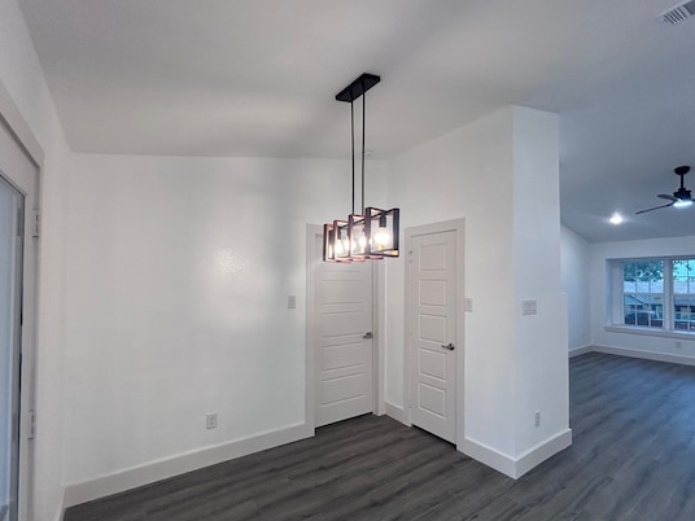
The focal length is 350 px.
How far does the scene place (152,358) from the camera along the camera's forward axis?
9.94ft

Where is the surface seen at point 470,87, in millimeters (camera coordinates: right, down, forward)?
(881, -1229, 2519)

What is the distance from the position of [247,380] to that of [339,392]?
3.61 ft

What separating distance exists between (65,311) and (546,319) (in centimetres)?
390

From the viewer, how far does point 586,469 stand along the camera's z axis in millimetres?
2837

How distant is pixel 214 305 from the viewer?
10.7 feet

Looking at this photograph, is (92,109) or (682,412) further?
(682,412)

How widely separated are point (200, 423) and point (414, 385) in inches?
83.9

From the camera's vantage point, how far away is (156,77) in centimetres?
204

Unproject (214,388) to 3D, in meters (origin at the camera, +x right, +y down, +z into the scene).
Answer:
(-1.19, 1.16, 3.23)

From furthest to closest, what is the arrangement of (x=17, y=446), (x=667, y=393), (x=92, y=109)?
(x=667, y=393)
(x=92, y=109)
(x=17, y=446)

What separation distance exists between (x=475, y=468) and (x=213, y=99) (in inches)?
137

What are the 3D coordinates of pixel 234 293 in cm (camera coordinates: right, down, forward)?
(-105, 32, 336)

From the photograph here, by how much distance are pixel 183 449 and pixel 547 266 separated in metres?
3.59

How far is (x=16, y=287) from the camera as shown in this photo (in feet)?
5.50

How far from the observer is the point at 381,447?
3.35 m

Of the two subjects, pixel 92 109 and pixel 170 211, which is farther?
pixel 170 211

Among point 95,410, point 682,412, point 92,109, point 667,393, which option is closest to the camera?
point 92,109

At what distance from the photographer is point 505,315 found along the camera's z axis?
114 inches

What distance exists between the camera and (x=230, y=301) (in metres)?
3.34

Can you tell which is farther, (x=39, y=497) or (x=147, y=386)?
(x=147, y=386)

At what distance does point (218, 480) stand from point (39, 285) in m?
2.02

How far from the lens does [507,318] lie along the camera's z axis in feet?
9.42
